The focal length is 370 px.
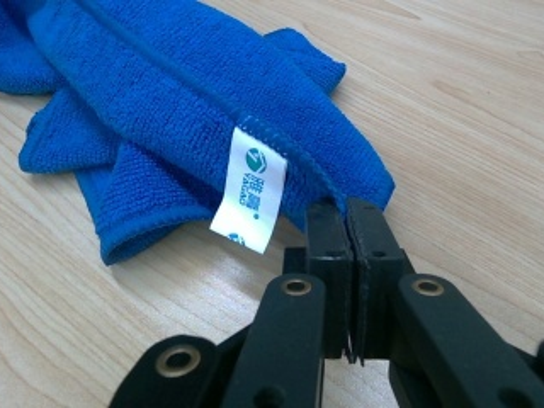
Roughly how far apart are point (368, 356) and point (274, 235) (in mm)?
80

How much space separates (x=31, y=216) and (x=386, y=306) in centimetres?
15.6

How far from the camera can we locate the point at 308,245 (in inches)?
3.19

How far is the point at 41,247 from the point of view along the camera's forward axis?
15.7 cm

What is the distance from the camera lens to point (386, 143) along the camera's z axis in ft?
0.570

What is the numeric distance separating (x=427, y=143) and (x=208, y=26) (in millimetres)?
112

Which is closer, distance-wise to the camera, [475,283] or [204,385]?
[204,385]

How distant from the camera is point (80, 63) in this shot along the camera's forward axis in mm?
164

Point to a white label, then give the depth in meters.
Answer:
[250,192], 0.112 meters

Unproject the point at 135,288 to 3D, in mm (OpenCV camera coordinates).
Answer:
(-51, 32, 144)

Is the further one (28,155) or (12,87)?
(12,87)

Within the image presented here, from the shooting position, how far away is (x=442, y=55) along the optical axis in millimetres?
208

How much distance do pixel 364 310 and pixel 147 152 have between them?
110 millimetres

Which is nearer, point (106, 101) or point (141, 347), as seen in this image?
point (141, 347)

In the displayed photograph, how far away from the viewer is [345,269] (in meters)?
0.076

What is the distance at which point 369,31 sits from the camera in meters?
0.225

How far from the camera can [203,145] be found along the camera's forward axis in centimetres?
13.5

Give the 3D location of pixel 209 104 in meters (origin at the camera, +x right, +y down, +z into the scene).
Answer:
(-0.022, -0.037, 0.139)
